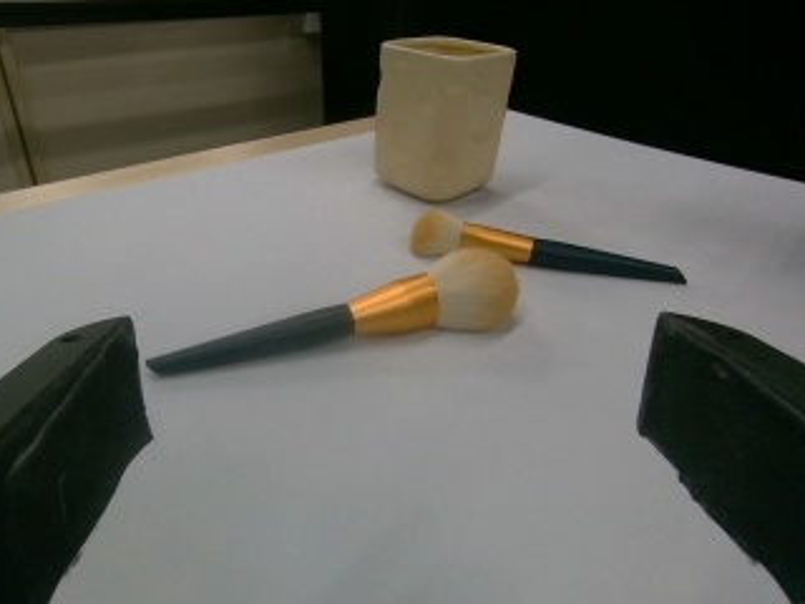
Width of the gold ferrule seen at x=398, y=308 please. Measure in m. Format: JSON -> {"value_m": 0.024}
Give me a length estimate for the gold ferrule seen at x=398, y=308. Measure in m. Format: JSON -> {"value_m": 0.044}
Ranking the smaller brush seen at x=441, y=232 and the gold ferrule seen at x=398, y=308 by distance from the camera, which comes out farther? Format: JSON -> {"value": "smaller brush"}
